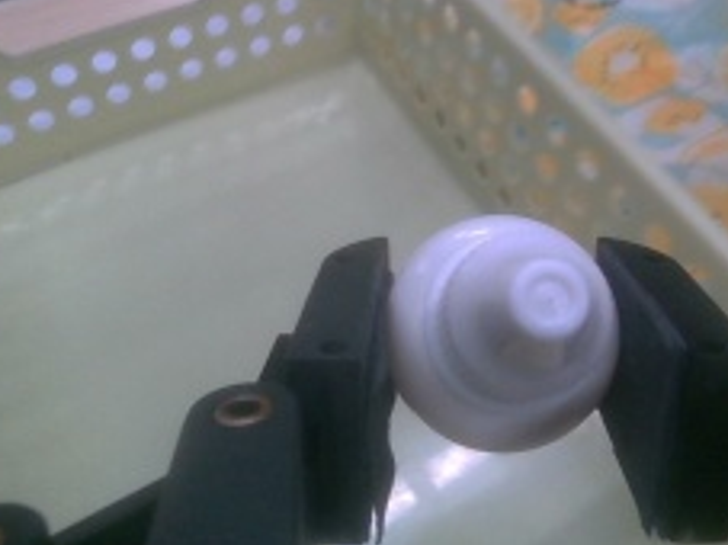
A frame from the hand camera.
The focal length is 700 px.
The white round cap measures 3 cm across.
